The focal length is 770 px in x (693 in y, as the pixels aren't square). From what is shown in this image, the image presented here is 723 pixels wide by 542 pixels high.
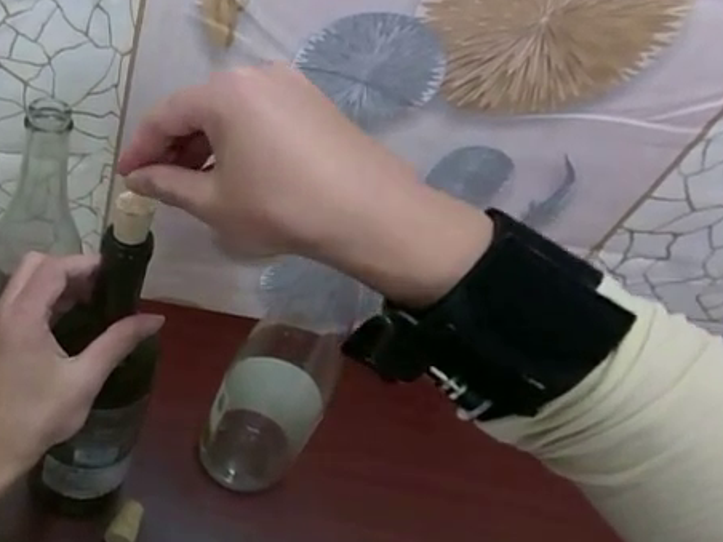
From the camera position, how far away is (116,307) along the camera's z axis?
16.95 inches

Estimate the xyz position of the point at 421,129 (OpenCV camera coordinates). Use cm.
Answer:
(4.2, -11.4, 59.9)

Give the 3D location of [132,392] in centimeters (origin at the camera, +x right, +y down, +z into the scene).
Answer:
(-13.5, 8.5, 46.8)

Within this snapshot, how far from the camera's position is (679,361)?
11.81 inches

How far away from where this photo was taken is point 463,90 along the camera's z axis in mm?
572

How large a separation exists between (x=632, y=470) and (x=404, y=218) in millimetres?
116

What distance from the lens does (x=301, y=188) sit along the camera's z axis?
0.297 metres

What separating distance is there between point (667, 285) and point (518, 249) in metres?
0.493

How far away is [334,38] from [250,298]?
1.001ft

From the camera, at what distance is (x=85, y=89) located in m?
0.554

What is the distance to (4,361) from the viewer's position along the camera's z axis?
385 millimetres

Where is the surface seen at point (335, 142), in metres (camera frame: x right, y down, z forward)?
(-0.009, -0.054, 0.304)

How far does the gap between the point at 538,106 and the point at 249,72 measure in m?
0.323

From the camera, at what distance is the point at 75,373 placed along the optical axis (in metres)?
0.404

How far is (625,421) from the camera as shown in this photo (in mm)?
299

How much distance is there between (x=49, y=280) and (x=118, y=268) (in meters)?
0.040

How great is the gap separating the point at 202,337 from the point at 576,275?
506mm

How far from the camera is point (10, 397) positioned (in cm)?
38.5
